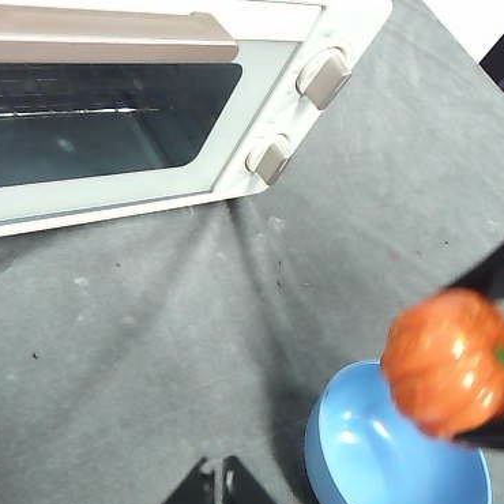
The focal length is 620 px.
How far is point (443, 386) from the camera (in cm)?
29.9
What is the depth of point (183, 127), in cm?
45.9
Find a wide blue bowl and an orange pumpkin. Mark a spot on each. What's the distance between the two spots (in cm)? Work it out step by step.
Wide blue bowl: pixel (407, 493), depth: about 45.4 cm
Orange pumpkin: pixel (459, 368), depth: about 29.6 cm
Gap in the image plane: about 10.5 cm
Depth gap = 45.4 - 29.6 = 15.8 cm
Distance = sqrt(gap in the image plane^2 + depth gap^2) = sqrt(10.5^2 + 15.8^2) = 19.0 cm
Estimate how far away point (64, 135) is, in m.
0.458
